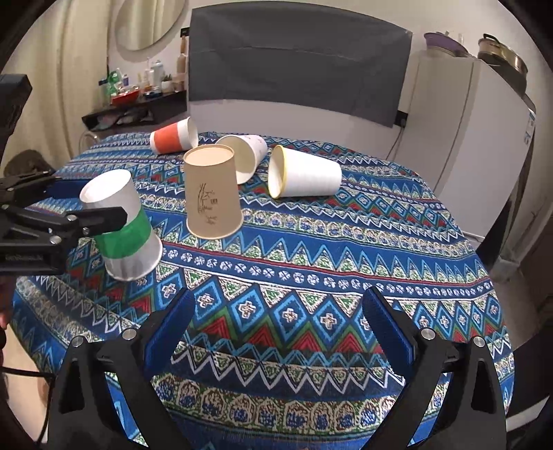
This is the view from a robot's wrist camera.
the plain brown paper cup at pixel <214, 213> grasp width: 5.5 cm
